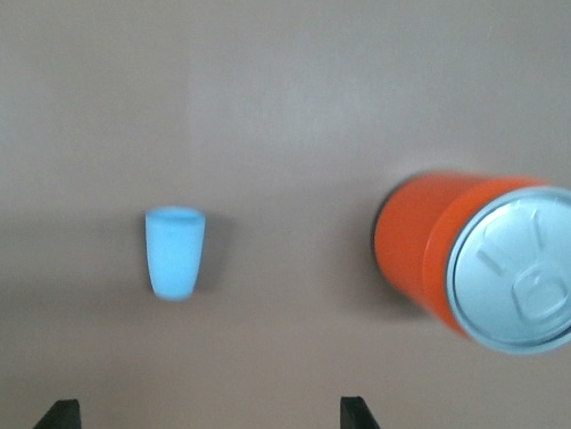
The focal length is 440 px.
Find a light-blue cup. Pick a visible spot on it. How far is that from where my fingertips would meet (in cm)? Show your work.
Where the fingertips would meet: pixel (211, 404), depth ≈ 16.4 cm
Light-blue cup: pixel (175, 228), depth ≈ 54.5 cm
Ahead = object depth - fingertip depth = 54.5 - 16.4 = 38.1 cm
Right of the fingertips ≈ -6.9 cm
Down from the fingertips ≈ -8.0 cm
Distance = √(ahead² + right² + down²) = √(38.1² + (-6.9)² + (-8.0)²) = 39.5 cm
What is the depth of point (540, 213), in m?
0.425
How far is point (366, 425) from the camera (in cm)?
12.5
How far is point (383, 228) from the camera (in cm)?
58.0
